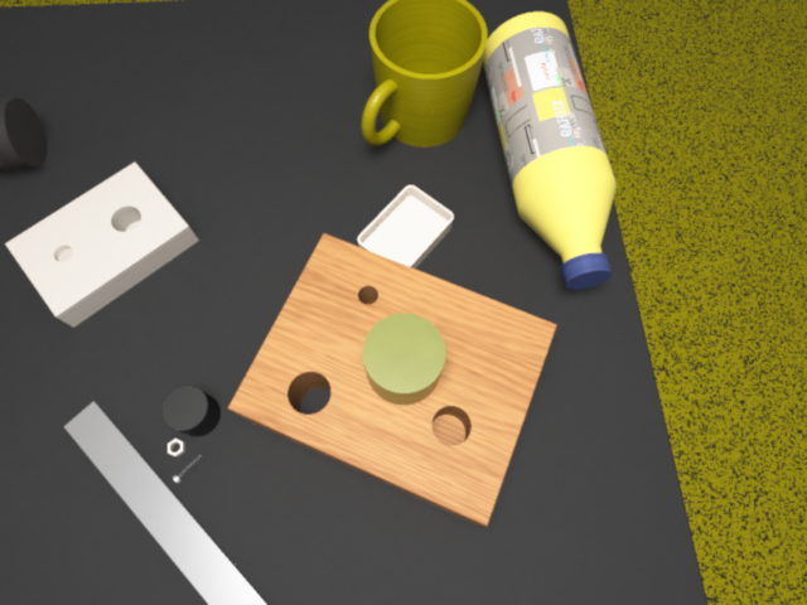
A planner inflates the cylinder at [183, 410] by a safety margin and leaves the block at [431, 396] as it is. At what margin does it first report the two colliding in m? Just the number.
0.02
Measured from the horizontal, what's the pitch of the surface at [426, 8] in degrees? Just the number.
87
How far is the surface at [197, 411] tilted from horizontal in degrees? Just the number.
1
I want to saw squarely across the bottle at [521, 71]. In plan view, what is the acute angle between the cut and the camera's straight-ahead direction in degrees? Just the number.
83
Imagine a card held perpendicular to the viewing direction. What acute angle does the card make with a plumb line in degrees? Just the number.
69
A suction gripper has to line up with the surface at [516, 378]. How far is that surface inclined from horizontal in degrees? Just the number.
0
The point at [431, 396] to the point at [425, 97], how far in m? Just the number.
0.21
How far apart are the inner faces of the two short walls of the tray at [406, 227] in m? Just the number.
0.06
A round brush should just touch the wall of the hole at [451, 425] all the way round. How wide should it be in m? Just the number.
0.02
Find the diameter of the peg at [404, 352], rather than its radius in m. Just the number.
0.05
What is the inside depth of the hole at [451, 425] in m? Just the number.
0.03
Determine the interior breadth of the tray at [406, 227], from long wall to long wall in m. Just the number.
0.04
